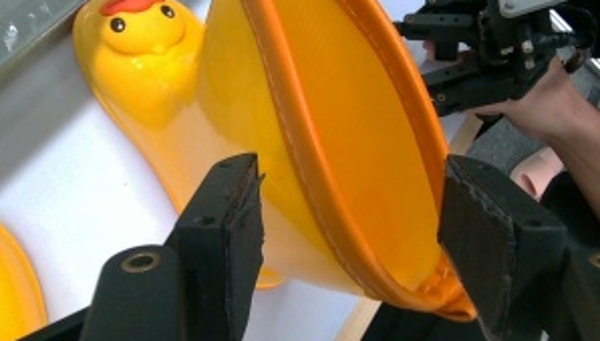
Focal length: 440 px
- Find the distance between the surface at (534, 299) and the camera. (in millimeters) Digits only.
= 77
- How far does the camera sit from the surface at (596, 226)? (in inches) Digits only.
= 16.2
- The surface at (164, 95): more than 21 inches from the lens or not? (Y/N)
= N
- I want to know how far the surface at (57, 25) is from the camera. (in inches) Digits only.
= 11.3
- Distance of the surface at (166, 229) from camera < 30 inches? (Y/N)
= Y
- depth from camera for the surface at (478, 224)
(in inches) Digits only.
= 3.5
